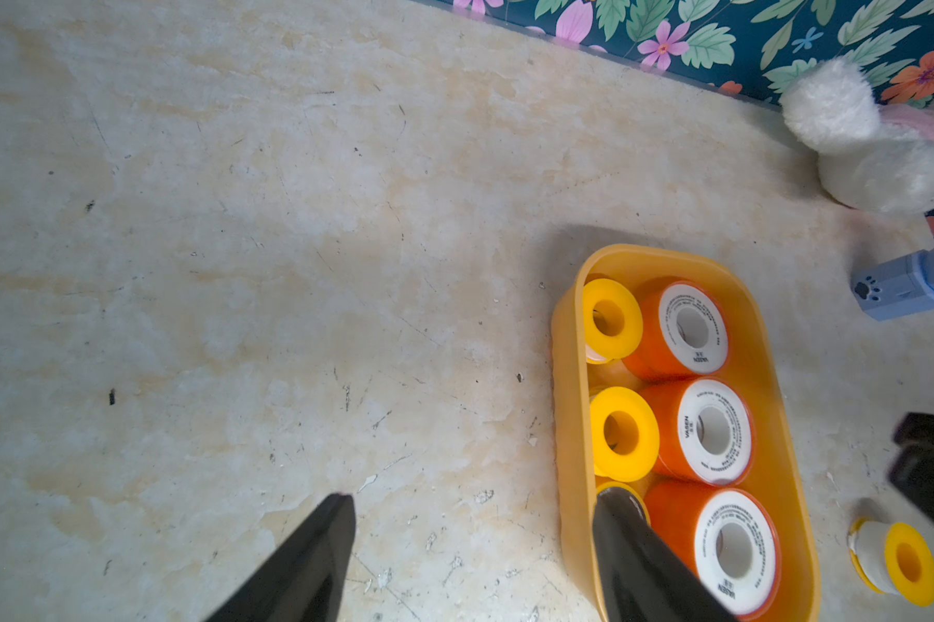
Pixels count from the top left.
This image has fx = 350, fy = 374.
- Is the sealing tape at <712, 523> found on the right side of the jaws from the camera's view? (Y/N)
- Y.
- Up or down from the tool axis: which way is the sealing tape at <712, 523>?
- In the gripper's own frame, the vertical direction toward the sealing tape at <712, 523> is down.
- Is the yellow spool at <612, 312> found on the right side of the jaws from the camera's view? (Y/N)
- Y.
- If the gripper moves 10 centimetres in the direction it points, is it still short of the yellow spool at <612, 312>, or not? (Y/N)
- Y.
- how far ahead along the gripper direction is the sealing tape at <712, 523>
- 3.1 inches more.
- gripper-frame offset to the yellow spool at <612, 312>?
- It's 4.0 inches to the right, 1.4 inches down and 7.0 inches forward in the gripper's frame.
